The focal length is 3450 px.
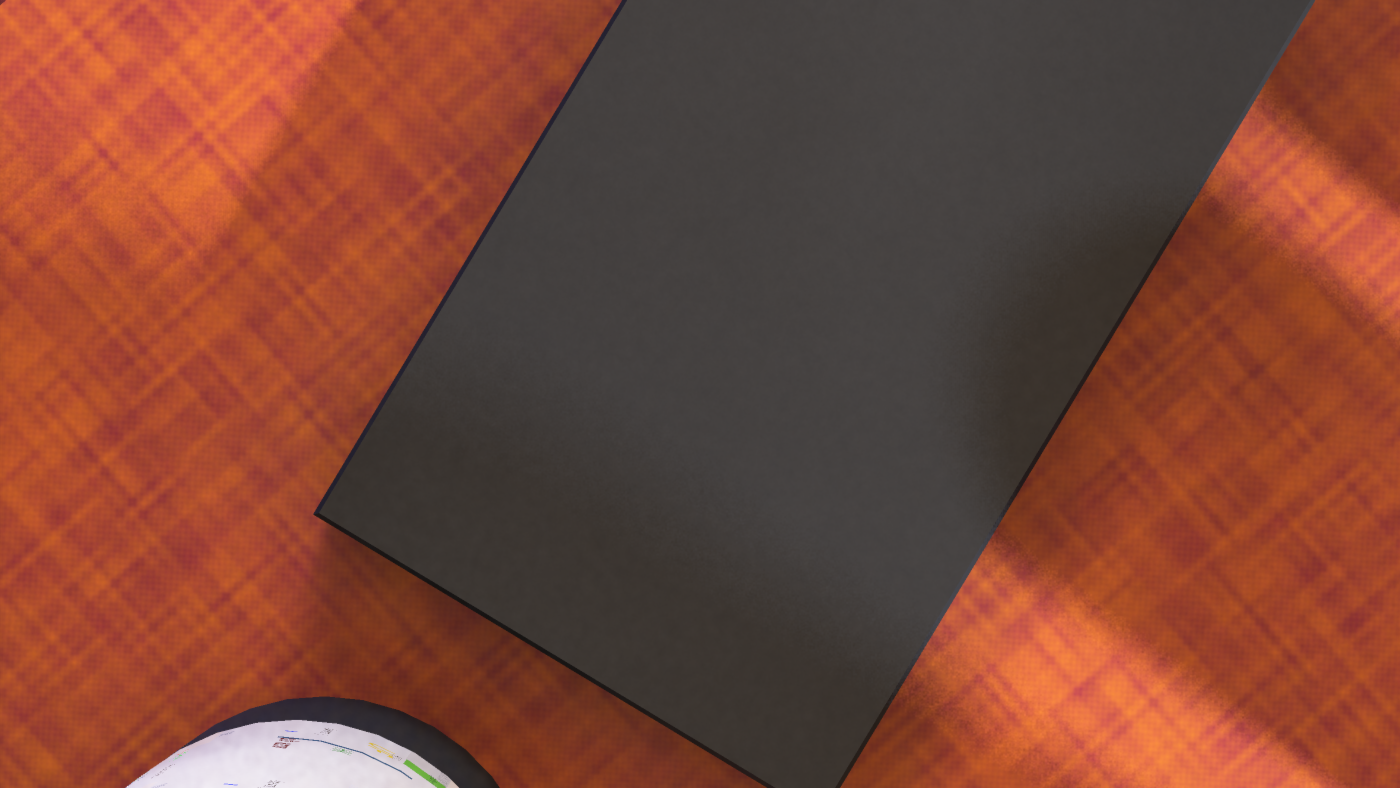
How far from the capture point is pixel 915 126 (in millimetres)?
570

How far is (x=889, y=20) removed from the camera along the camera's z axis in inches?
22.44

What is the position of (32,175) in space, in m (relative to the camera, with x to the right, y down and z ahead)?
(-0.116, -0.038, 0.597)

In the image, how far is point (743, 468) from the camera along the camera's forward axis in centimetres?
57.1

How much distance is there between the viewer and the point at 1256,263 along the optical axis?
59.6cm

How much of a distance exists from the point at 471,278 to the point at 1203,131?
12.3 cm

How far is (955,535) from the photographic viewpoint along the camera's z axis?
0.57m

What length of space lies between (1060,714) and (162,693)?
15.6cm

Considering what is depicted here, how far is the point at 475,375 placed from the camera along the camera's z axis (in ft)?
1.87

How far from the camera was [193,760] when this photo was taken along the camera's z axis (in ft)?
1.68

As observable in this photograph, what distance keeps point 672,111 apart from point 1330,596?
0.14 meters

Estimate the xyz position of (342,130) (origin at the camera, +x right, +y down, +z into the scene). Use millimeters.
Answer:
(-62, -46, 597)

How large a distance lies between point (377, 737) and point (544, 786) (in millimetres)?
51

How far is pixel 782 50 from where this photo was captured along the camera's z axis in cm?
57.0

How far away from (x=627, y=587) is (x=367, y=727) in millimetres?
48

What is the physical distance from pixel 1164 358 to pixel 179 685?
0.18 meters

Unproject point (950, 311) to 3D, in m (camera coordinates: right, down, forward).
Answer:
(0.041, -0.014, 0.570)

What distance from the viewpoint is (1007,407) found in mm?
570
